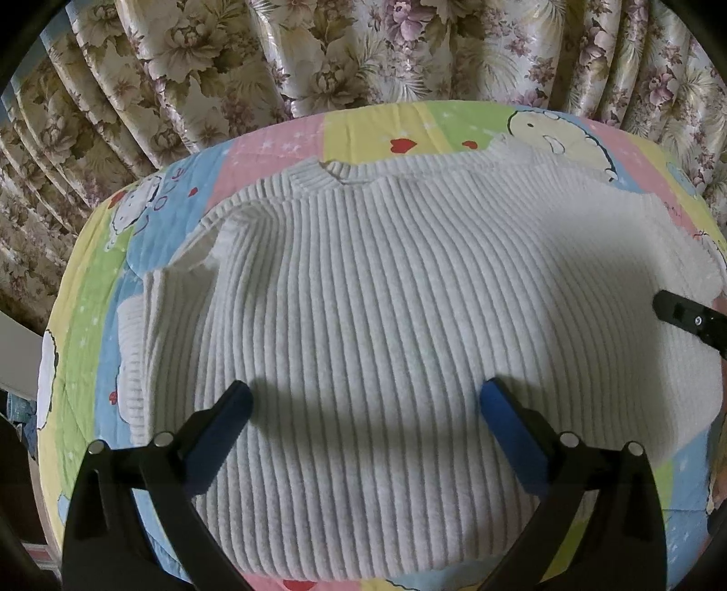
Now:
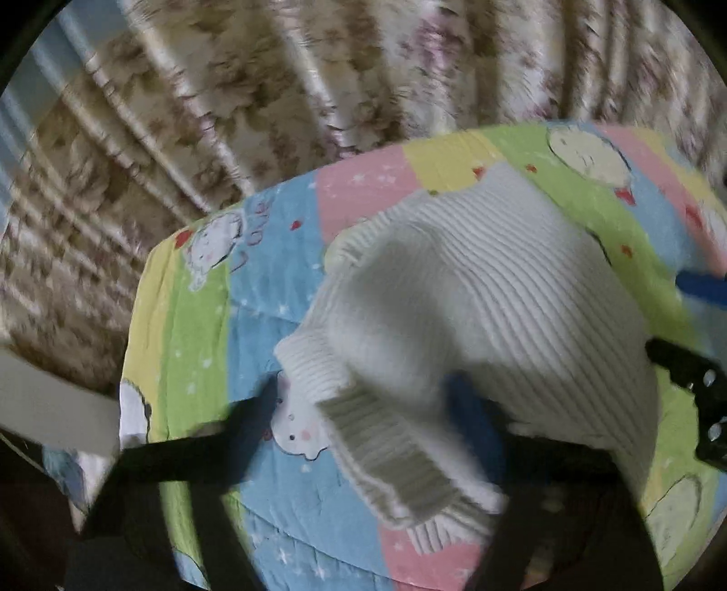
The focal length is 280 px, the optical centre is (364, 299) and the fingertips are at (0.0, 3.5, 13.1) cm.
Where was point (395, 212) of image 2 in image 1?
[272, 181]
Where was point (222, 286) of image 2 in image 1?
[124, 248]
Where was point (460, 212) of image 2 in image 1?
[339, 181]
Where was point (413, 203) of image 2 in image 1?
[294, 172]
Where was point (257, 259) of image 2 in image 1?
[154, 224]
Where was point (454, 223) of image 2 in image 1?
[321, 193]
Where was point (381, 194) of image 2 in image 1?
[278, 163]
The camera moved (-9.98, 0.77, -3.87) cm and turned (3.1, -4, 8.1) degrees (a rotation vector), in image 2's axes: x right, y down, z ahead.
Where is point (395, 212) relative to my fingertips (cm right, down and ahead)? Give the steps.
In image 1: (272, 181)
Lens distortion: too large to triangulate
Depth ≈ 24.9 cm
Right of the camera ≈ 2.9 cm
Down from the camera ≈ -8.1 cm
Offset = (right, down, depth) - fingertips = (2.9, -8.1, 24.9) - (0.0, 3.5, 13.1) = (2.9, -11.6, 11.8) cm
Would the fingertips close on that exact spot? no
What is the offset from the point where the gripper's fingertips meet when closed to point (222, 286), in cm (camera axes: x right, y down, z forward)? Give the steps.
In image 1: (124, 248)
Lens distortion: too large to triangulate
Depth ≈ 28.1 cm
Right of the camera ≈ -15.7 cm
Down from the camera ≈ -1.5 cm
Offset = (right, down, depth) - fingertips = (-15.7, -1.5, 28.1) - (0.0, 3.5, 13.1) = (-15.7, -5.0, 15.0) cm
Would the fingertips close on that exact spot? no
